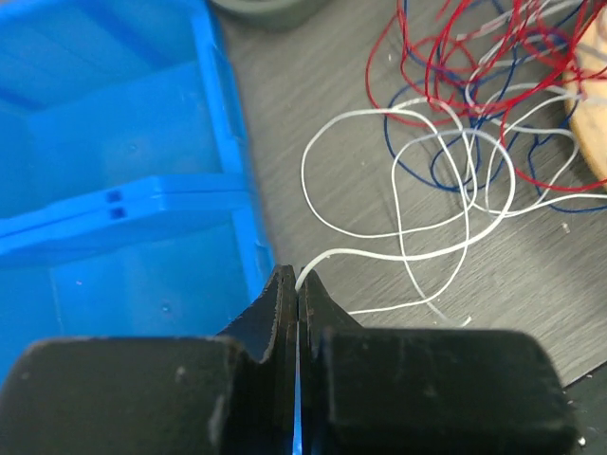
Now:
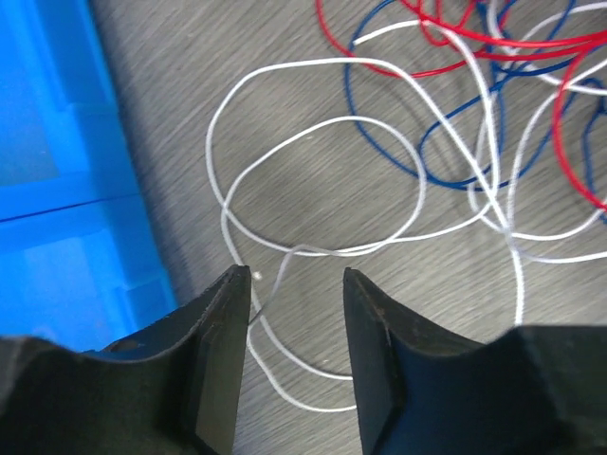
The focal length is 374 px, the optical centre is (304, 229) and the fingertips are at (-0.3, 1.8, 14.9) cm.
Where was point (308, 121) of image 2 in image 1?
[362, 154]
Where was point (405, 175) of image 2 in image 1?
[423, 185]
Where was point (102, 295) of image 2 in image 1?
[244, 249]
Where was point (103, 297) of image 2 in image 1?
[245, 250]
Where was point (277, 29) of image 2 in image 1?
[343, 101]
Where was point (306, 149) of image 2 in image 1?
[361, 170]
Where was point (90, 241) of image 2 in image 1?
[241, 214]
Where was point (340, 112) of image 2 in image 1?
[382, 147]
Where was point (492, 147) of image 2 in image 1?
[471, 165]
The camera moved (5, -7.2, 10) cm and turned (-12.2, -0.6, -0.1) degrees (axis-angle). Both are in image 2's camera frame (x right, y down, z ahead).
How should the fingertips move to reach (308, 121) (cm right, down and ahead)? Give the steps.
Same point in image 1: (362, 154)
Lens distortion: small
With the camera's turn undone = (362, 154) rotated by (12.2, 0.6, 0.1) degrees = (370, 66)
Parallax in x = 370 − 308 = 62 px
Pixels from centre = 370 − 304 = 66 px
Depth = (focal length × move right − pixels from centre × move ahead) / parallax = (374 × 5 − 66 × 10) / 62 = (1870 − 660) / 62 = 1210 / 62 = 19.5 cm
Right of the camera = (x − centre x) × depth / focal length = (308 − 304) × 19.5 / 374 = 0.2 cm
Down from the camera = (y − centre y) × depth / focal length = (121 − 229) × 19.5 / 374 = -5.6 cm
Offset = (right, down, depth) − fingertips = (0.2, -5.6, 19.5) − (-0.3, 1.8, 14.9) = (0.5, -7.4, 4.6) cm
If I closed now, would that point be between the fingertips? no
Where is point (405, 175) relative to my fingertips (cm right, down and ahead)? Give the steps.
Same point in image 1: (423, 185)
Lens distortion: small
With the camera's turn undone = (423, 185) rotated by (12.2, 0.6, 0.1) degrees = (434, 101)
Parallax in y = 101 − 175 = -74 px
Pixels from centre = 101 − 229 = -128 px
Depth = (focal length × move down − pixels from centre × move ahead) / parallax = (374 × (-7.2) − (-128) × 10) / (-74) = (-2692.8 − (-1280)) / (-74) = -1412.8 / (-74) = 19.1 cm
Right of the camera = (x − centre x) × depth / focal length = (405 − 304) × 19.1 / 374 = 5.2 cm
Down from the camera = (y − centre y) × depth / focal length = (175 − 229) × 19.1 / 374 = -2.8 cm
Offset = (right, down, depth) − fingertips = (5.2, -2.8, 19.1) − (-0.3, 1.8, 14.9) = (5.5, -4.6, 4.2) cm
If I closed now, would that point be between the fingertips? no
